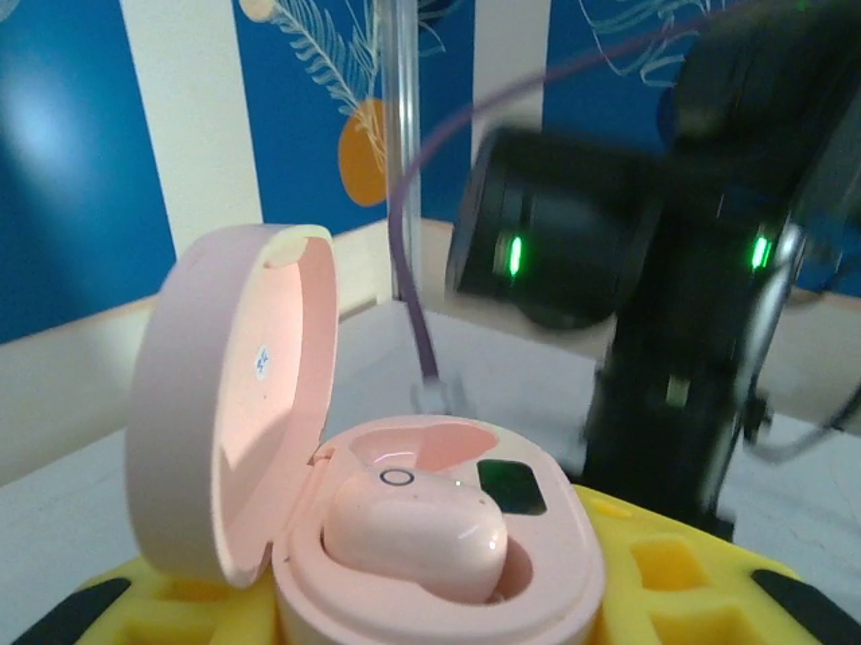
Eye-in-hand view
Does the left side of the frame lie nearer to the lid than the right side does?
[1] no [2] yes
[2] yes
If you edit the photo so the seated earbud seen at [428, 530] and the lid trade places, would the lid then be on the right or left of the seated earbud seen at [428, 530]?
[1] left [2] right
[2] right
To retreat from the pink oval plastic charging case seen at [232, 476], should a gripper at the image's centre head right or left in the picture?
[1] left [2] right
[2] right
